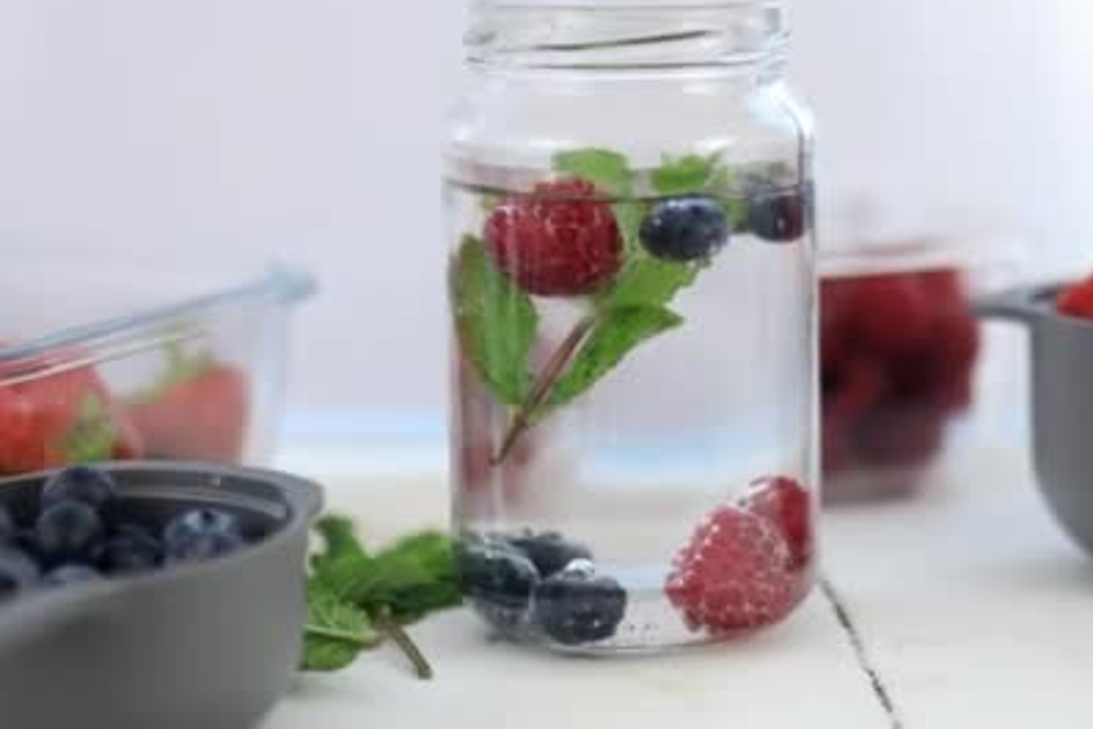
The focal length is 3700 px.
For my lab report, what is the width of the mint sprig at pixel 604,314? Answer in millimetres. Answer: 42 millimetres
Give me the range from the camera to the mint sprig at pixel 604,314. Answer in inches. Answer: 30.0 inches
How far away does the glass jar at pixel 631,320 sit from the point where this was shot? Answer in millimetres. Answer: 762 millimetres
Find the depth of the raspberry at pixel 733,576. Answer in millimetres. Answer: 769 millimetres
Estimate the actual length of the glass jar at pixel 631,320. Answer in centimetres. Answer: 13.7 centimetres
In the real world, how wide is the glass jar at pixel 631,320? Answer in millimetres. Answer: 75 millimetres
